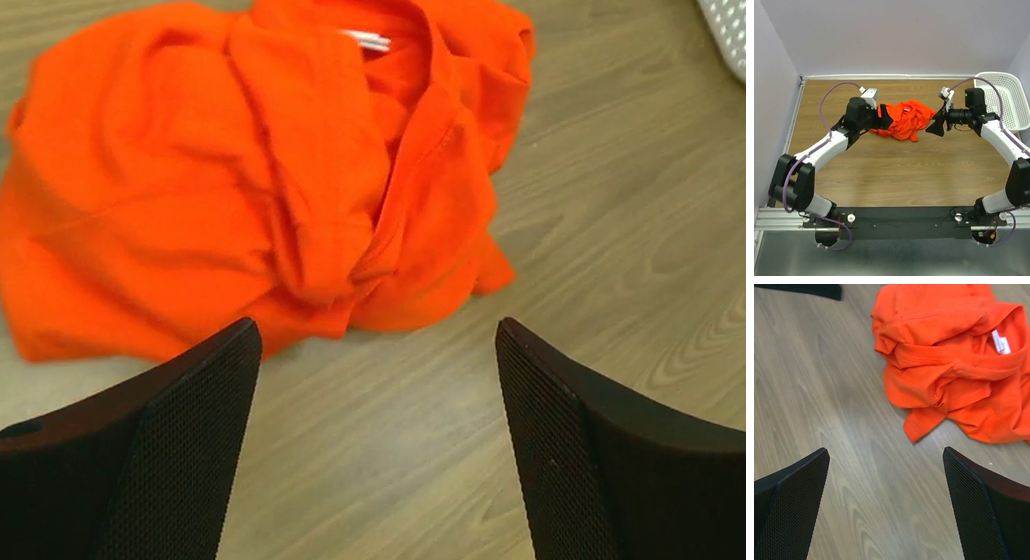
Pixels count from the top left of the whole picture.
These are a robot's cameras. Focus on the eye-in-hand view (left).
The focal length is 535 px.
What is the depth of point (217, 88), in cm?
23.3
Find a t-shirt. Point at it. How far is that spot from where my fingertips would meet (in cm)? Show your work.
Where the fingertips would meet: at (376, 322), depth ~ 14.9 cm
T-shirt: at (256, 163), depth ~ 22.8 cm
Forward = object depth - fingertip depth = 22.8 - 14.9 = 7.9 cm
Right of the fingertips ~ -5.5 cm
Down from the fingertips ~ -6.0 cm
Straight-line distance = sqrt(forward**2 + right**2 + down**2) = sqrt(7.9**2 + (-5.5)**2 + (-6.0)**2) = 11.3 cm
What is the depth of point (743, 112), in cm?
48.5
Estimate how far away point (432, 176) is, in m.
0.268
